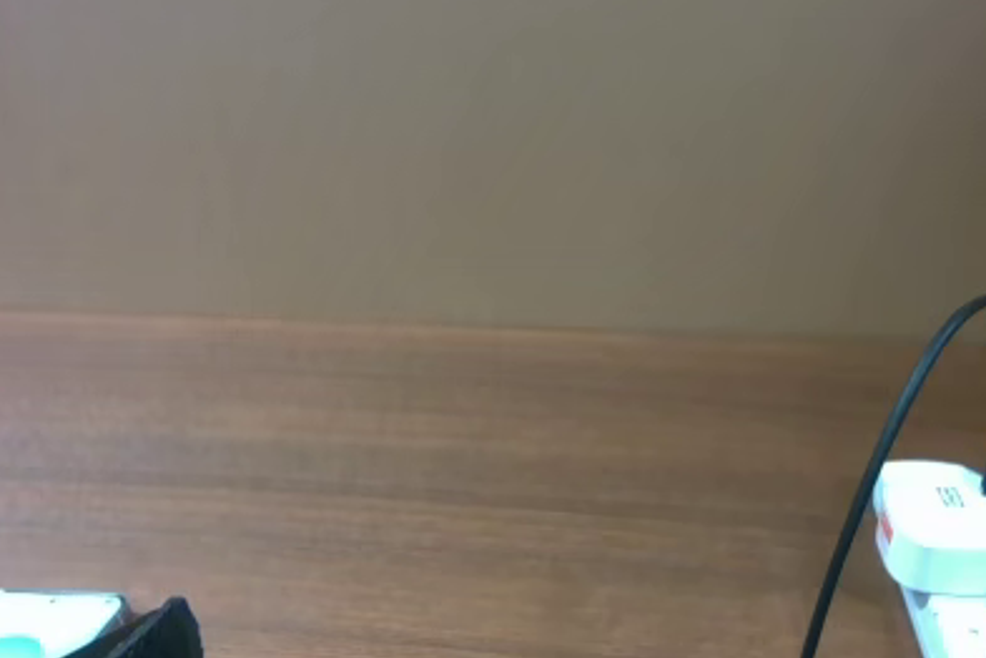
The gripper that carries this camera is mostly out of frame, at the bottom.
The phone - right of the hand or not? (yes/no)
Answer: No.
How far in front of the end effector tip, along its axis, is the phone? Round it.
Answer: Roughly 19 cm.
